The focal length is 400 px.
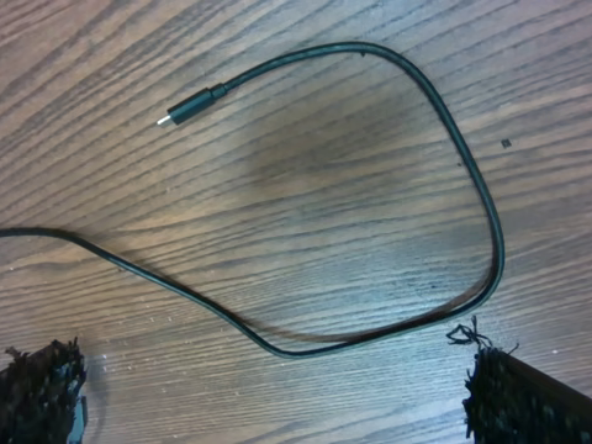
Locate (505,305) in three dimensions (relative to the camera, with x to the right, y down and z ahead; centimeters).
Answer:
(11.5, 4.6, 22.4)

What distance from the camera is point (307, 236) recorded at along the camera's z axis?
0.228 metres

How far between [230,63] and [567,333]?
0.767 ft

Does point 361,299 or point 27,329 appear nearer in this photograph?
point 361,299

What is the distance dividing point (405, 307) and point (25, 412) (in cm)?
19.7

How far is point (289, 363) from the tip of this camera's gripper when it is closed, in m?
0.172

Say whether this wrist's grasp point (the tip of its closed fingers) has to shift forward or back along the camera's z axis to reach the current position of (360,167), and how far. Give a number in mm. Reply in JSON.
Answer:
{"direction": "forward", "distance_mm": 116}

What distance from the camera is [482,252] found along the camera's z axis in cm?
21.7

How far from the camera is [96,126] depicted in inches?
8.83

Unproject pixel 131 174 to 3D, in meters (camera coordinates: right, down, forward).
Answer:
(-0.097, -0.028, 0.231)

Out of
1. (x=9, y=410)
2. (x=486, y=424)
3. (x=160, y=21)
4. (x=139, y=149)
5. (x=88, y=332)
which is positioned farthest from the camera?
(x=88, y=332)

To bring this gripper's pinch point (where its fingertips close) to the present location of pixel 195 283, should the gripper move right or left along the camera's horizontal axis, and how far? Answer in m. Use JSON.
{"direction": "left", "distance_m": 0.059}

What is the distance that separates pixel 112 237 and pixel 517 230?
0.762ft

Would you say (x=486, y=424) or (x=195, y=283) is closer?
(x=486, y=424)

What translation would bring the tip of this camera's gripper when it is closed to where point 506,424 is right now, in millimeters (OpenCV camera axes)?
(48, 8, -10)

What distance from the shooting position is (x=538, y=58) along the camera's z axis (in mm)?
185

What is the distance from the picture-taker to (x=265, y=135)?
213 mm

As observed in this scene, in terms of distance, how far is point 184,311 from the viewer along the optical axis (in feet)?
0.839

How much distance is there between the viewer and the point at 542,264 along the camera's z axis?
0.215m

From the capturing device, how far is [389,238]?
0.726ft

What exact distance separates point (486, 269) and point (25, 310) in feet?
0.994

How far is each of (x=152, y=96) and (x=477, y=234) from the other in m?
0.190

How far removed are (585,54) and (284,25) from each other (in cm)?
13.7

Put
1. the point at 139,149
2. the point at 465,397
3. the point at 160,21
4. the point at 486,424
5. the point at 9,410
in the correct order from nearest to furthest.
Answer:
1. the point at 9,410
2. the point at 486,424
3. the point at 160,21
4. the point at 139,149
5. the point at 465,397

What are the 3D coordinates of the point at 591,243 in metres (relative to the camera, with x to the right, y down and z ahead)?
(0.150, 0.011, 0.208)

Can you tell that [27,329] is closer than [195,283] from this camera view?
No

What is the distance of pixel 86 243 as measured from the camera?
249mm
